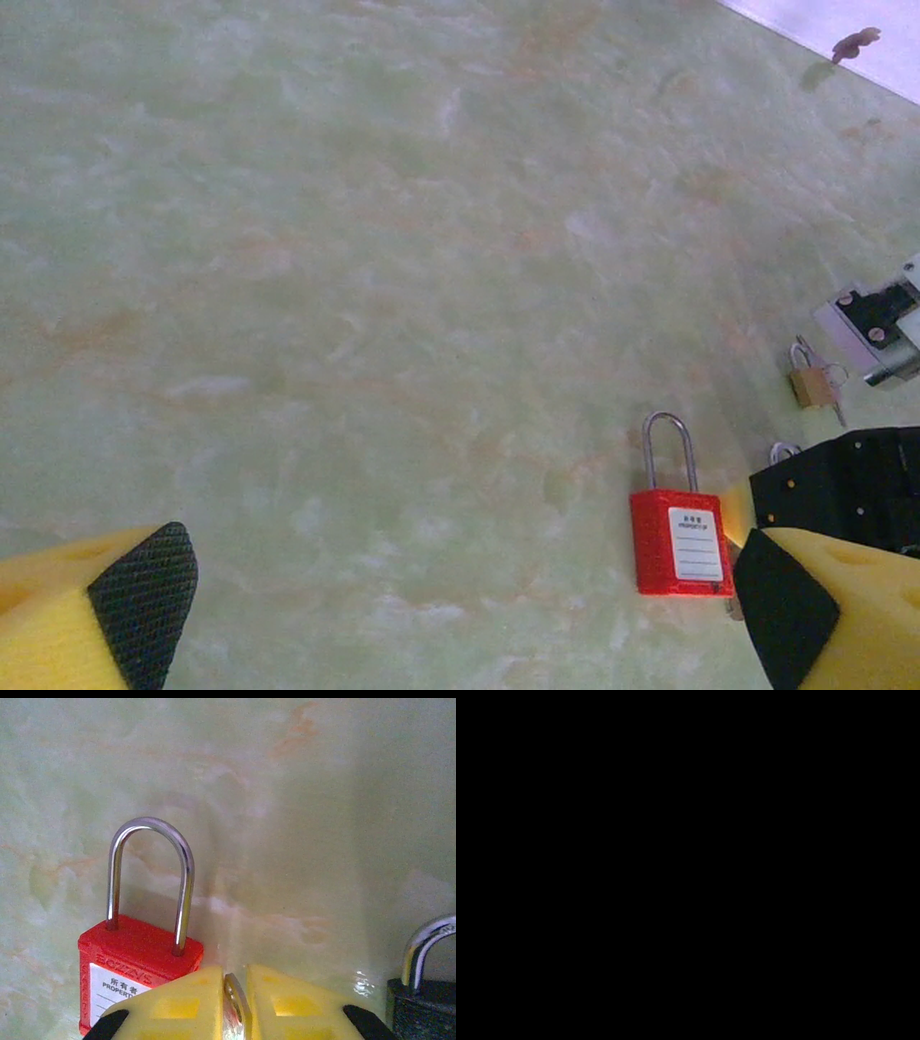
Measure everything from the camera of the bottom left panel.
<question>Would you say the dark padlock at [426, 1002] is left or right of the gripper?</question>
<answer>right</answer>
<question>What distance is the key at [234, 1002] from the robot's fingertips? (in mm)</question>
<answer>about 11 millimeters</answer>
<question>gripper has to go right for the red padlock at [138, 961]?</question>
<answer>no</answer>
